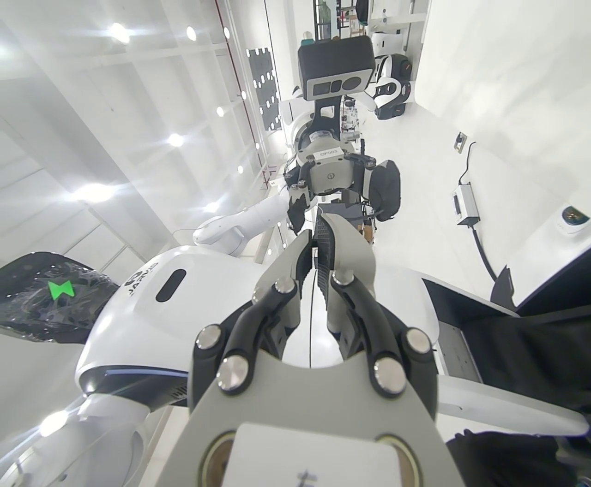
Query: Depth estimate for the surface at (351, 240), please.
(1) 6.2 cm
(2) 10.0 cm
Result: 2
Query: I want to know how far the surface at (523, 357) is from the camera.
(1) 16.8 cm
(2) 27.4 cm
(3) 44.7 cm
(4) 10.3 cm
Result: 3
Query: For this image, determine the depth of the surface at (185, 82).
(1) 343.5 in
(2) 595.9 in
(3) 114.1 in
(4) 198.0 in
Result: 4
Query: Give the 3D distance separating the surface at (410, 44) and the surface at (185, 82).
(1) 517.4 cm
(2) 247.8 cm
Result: 1
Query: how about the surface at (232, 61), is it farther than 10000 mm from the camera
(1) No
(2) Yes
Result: 1
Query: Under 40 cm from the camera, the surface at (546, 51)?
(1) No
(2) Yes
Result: 2
